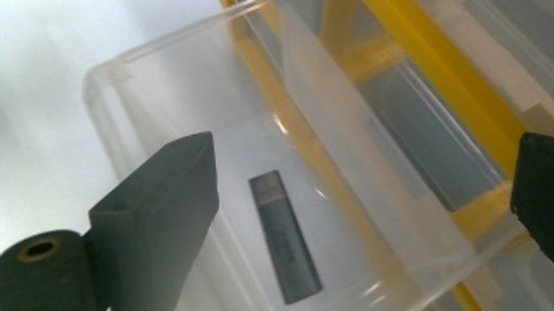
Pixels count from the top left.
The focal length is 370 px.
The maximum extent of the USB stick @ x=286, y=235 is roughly 61 mm.
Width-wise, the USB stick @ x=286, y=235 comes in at 16 mm.
